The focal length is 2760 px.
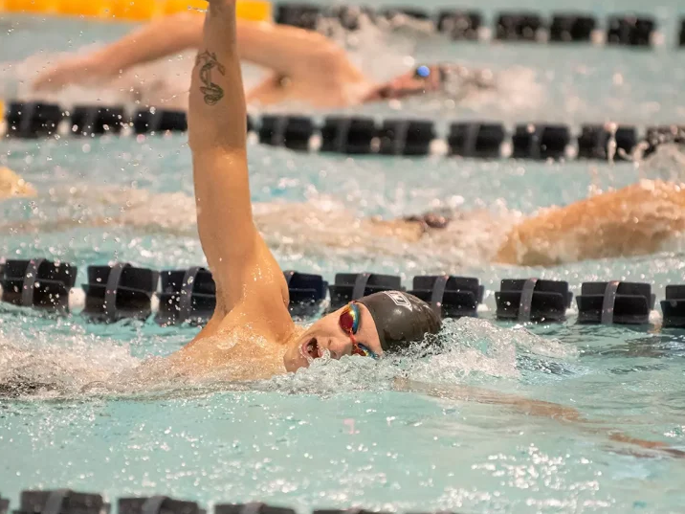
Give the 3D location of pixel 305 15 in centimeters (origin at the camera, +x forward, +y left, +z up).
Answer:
(1740, 23, 152)

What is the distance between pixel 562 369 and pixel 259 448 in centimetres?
147

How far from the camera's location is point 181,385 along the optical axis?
22.5ft

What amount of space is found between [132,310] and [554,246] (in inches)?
66.4

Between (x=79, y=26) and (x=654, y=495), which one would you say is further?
(x=79, y=26)

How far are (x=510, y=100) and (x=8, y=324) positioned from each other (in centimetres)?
667

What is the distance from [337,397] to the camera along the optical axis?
269 inches

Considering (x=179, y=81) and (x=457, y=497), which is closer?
(x=457, y=497)

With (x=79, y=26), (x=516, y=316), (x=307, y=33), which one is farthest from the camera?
(x=79, y=26)

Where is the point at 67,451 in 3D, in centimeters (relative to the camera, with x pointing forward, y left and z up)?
(636, 63, -45)

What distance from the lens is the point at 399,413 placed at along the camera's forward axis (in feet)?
22.1

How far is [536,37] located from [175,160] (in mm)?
5125

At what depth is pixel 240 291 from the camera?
695 centimetres

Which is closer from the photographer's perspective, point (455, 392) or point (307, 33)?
point (455, 392)

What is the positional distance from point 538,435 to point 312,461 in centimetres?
56

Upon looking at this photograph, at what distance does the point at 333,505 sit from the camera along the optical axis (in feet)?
19.2

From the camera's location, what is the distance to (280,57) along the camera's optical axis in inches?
544

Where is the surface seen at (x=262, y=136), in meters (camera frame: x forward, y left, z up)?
(13.40, 0.39, 0.59)

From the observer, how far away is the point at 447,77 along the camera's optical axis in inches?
591

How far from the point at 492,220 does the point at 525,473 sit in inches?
177

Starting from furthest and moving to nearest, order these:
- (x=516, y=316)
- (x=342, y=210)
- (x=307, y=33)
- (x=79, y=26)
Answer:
(x=79, y=26), (x=307, y=33), (x=342, y=210), (x=516, y=316)

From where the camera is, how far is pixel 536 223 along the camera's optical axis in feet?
32.9

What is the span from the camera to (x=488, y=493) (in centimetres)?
597
